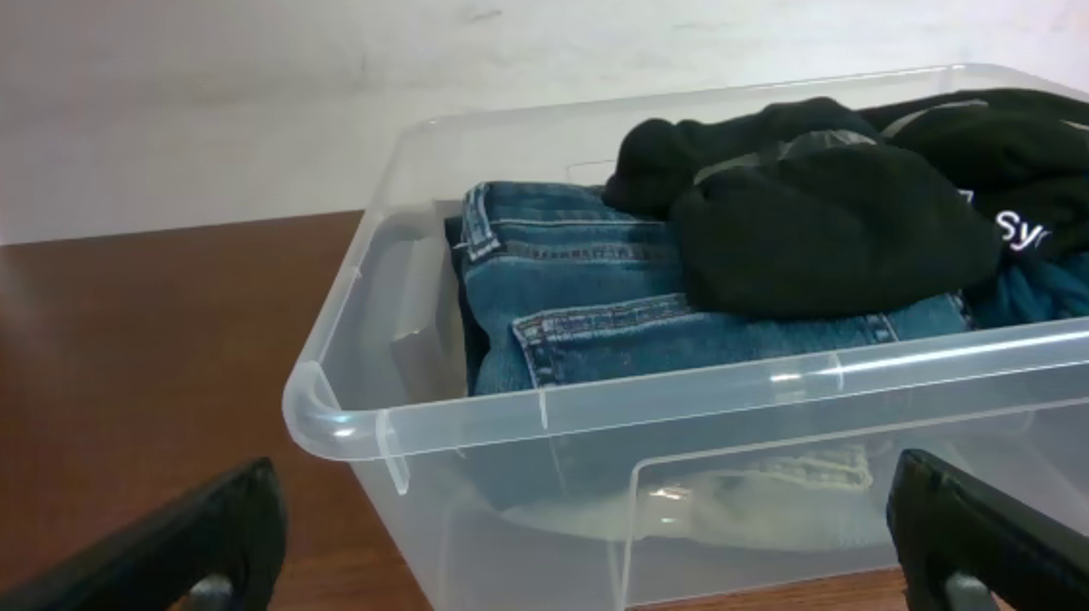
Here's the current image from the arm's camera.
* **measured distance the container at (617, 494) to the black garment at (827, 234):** 12.4 cm
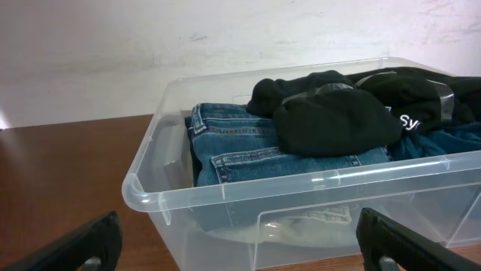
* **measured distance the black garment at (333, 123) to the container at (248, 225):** 12.6 cm
